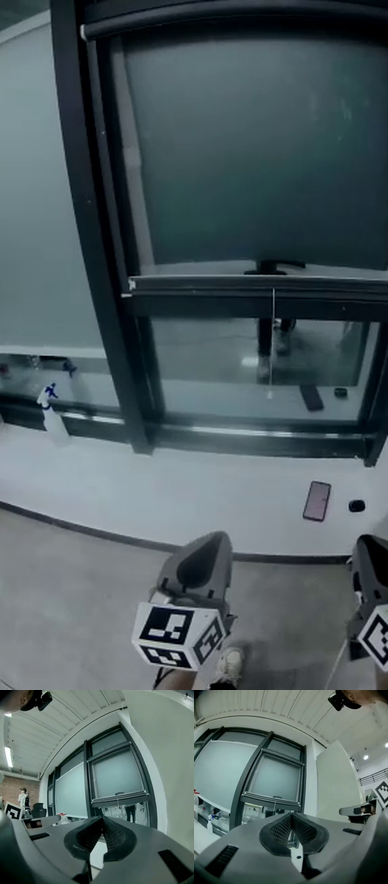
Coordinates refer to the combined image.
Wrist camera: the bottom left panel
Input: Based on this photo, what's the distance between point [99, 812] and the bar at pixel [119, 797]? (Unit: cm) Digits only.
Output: 46.9
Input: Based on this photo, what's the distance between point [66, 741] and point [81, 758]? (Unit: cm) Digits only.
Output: 65.0
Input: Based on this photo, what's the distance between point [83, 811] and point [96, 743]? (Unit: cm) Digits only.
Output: 160.7
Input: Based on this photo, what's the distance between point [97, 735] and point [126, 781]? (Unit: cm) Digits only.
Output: 130.0
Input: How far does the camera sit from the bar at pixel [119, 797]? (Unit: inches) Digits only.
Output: 29.3
